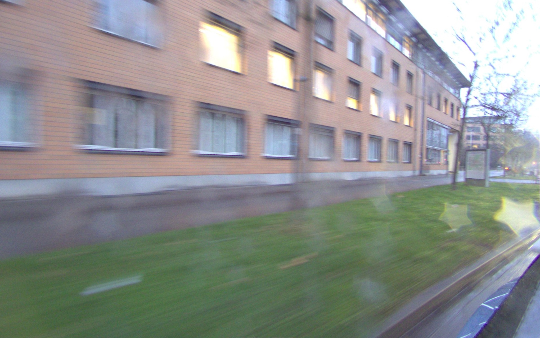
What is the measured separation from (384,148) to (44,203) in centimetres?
2265

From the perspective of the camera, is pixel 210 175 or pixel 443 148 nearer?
pixel 210 175

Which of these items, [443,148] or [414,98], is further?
[443,148]

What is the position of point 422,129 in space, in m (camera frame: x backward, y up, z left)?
(-30.23, 3.74, -16.93)

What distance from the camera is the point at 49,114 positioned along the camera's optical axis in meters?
7.61

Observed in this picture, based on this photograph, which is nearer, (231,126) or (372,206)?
(372,206)

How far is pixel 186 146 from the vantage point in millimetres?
10521

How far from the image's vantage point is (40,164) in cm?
750

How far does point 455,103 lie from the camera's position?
41.0 metres

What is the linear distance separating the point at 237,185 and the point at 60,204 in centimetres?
661

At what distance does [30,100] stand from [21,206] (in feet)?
9.45

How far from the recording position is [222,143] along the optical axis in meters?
12.4

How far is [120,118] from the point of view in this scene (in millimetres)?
13425

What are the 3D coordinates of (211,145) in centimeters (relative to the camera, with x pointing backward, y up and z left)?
(-1206, 83, 238)

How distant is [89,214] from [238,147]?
305 inches

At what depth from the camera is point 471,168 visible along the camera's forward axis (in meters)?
18.4

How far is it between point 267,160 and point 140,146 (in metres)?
5.81

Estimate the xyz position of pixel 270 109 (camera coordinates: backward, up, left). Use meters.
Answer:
(-13.66, 2.62, -0.23)

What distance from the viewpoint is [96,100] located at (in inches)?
500

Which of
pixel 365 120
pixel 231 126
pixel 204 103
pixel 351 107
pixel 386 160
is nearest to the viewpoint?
pixel 204 103

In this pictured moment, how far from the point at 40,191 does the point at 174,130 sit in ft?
14.0

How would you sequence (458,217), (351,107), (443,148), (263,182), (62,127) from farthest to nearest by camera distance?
1. (443,148)
2. (351,107)
3. (263,182)
4. (62,127)
5. (458,217)

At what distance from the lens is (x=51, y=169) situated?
7667 millimetres
